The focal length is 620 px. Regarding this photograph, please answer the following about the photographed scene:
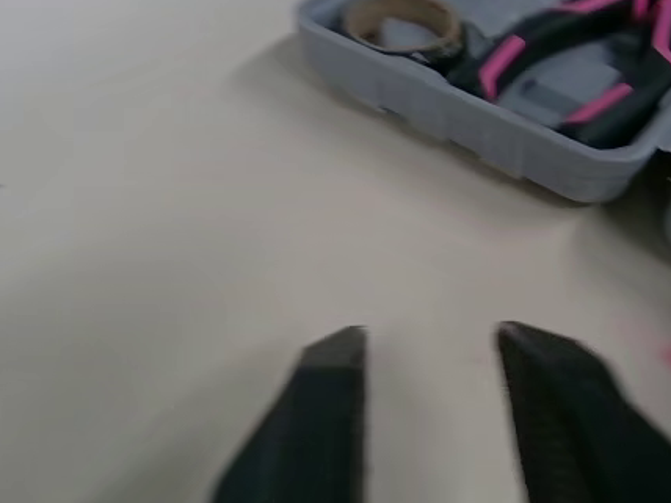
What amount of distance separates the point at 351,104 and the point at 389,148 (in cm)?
2.4

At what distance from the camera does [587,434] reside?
65 millimetres

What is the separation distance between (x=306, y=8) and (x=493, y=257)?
98 millimetres

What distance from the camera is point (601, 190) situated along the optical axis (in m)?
0.15

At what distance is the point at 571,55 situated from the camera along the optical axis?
0.658 feet

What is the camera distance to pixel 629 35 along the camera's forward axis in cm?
20.9

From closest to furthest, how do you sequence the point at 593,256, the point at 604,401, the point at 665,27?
the point at 604,401, the point at 593,256, the point at 665,27

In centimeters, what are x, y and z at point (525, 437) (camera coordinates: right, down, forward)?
(2.7, 2.7, 8.5)

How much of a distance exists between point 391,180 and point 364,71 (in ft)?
0.11

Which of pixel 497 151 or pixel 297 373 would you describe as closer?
pixel 297 373

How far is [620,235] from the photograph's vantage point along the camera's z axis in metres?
0.16

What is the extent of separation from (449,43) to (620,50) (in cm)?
6.6

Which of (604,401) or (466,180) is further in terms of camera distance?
(466,180)

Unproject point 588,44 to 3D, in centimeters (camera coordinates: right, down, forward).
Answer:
(8.6, -7.0, 20.8)

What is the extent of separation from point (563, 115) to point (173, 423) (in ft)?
0.45

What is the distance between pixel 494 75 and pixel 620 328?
79mm

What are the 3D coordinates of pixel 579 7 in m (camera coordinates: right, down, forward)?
(0.080, -0.080, 0.200)

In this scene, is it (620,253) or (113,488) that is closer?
(113,488)

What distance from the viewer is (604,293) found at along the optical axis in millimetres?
146

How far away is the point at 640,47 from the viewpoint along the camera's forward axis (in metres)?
0.20

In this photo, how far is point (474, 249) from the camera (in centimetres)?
15.6

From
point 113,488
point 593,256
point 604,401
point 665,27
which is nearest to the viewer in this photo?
point 604,401

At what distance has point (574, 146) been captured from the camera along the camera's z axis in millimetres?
148
